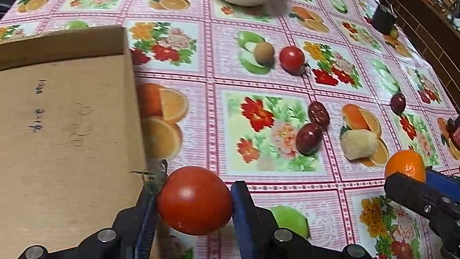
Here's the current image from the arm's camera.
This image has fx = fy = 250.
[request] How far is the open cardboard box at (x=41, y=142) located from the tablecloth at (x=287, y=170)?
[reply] Around 22.0 cm
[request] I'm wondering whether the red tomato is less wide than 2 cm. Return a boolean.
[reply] False
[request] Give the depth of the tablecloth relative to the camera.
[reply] Around 20.8 cm
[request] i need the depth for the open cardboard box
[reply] Around 19.0 cm
